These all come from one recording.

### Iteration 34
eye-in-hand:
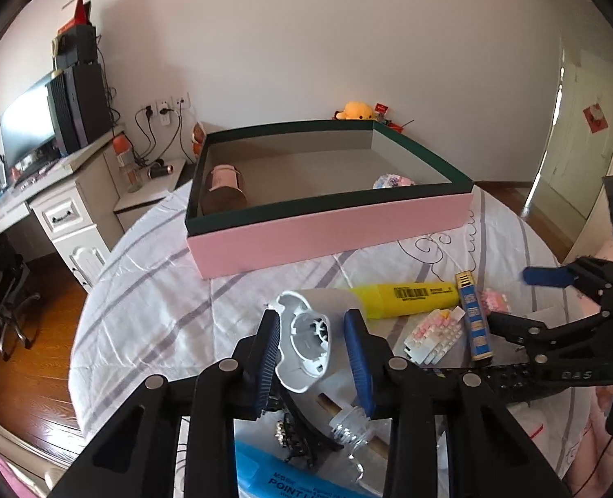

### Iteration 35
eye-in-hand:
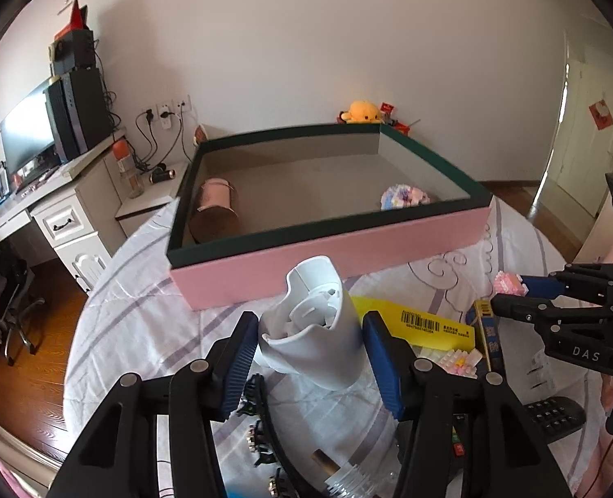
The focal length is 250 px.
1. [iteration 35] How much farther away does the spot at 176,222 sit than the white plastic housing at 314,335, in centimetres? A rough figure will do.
8 centimeters.
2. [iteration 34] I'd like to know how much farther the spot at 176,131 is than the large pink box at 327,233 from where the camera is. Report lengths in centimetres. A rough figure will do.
83 centimeters.
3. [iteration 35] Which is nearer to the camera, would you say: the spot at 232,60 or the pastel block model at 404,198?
The pastel block model at 404,198.
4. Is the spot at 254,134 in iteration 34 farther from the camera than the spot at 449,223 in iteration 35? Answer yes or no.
Yes.
